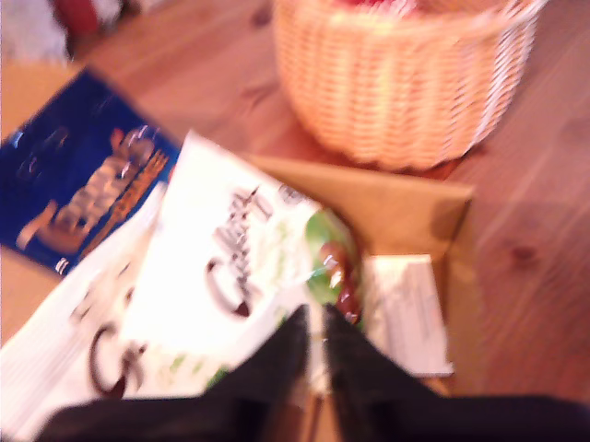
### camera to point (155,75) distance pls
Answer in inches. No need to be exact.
Approximately 17 in.

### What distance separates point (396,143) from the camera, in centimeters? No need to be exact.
Depth: 29 cm.

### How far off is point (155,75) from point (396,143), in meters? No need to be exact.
Around 0.28 m.

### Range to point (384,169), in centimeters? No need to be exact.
Close to 33 cm.

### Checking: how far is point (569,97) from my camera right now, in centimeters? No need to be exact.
Maybe 39 cm.

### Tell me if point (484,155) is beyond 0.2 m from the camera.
Yes.

